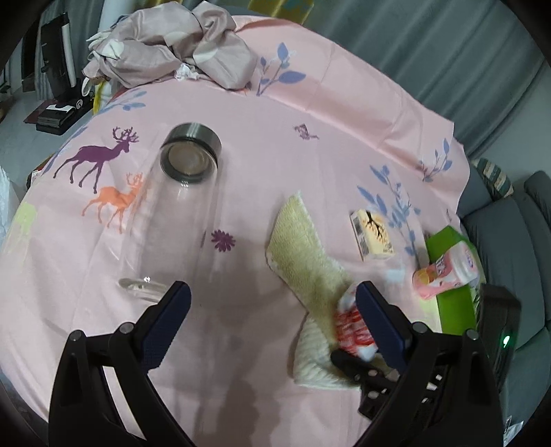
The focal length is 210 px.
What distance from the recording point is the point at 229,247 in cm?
20.3

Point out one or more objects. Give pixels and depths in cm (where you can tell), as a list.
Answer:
- clear glass bottle [186,192]
- small box [372,234]: 26.4 cm

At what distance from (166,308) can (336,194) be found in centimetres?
28.9

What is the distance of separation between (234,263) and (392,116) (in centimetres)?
58.6

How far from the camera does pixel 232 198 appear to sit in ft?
0.770

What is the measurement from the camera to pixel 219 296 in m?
0.173

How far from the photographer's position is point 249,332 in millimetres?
166

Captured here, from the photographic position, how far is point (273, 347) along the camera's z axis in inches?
6.51

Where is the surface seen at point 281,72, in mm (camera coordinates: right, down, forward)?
(15, -371, 415)

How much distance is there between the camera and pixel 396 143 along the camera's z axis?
531 millimetres

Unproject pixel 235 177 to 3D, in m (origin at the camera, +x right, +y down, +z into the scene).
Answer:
(-0.050, -0.058, 0.253)

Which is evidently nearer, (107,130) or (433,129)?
(107,130)

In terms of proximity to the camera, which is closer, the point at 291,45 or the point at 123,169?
the point at 123,169

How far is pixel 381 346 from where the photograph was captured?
74mm

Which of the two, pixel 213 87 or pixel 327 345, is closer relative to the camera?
pixel 327 345

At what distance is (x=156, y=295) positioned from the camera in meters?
0.130

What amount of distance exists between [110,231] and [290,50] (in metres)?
0.521

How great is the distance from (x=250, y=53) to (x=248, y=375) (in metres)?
0.522
